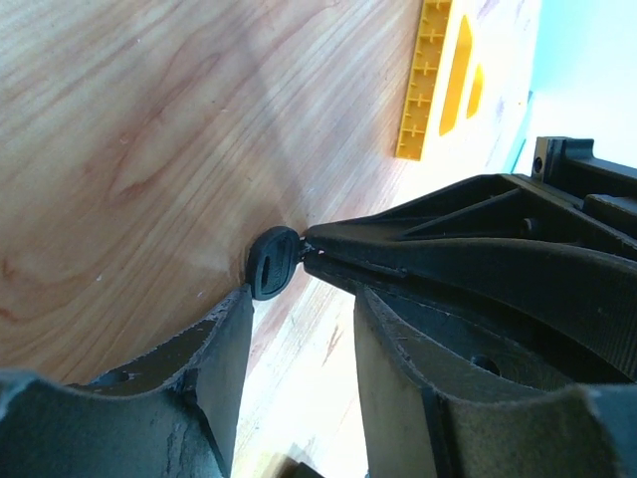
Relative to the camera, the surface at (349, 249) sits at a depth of 155mm.
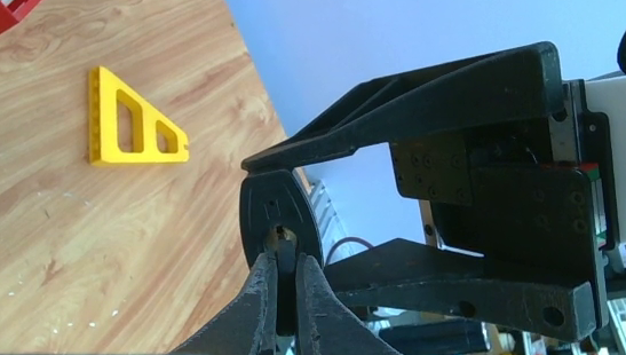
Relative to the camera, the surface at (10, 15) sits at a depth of 369mm.
